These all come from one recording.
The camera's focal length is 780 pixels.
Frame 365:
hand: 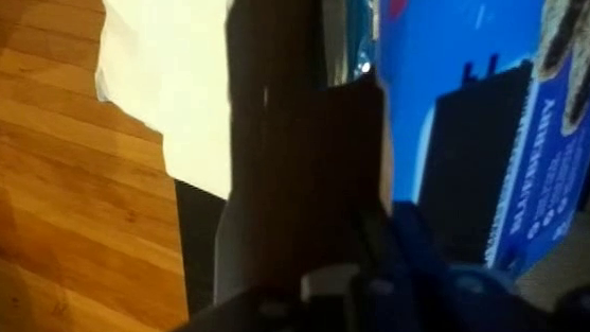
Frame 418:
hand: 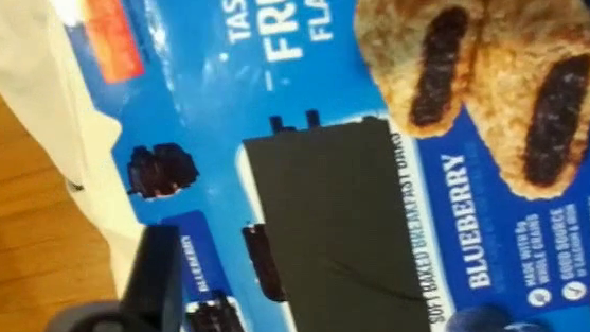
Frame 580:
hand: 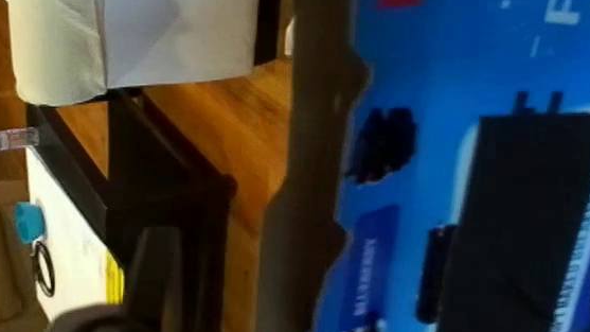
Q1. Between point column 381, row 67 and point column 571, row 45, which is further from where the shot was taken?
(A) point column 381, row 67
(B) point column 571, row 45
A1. B

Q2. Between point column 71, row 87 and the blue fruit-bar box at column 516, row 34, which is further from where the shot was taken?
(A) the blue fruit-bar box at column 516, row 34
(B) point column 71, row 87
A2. B

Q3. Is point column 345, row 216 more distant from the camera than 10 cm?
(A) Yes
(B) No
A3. A

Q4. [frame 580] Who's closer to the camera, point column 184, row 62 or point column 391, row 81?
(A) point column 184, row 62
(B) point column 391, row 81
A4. B

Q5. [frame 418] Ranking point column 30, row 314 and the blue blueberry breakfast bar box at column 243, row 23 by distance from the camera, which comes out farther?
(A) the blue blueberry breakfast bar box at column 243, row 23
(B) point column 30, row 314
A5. B

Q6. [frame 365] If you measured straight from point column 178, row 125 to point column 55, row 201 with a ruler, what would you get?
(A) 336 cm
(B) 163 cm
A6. B

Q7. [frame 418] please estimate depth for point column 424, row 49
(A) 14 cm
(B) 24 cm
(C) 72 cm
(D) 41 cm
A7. B

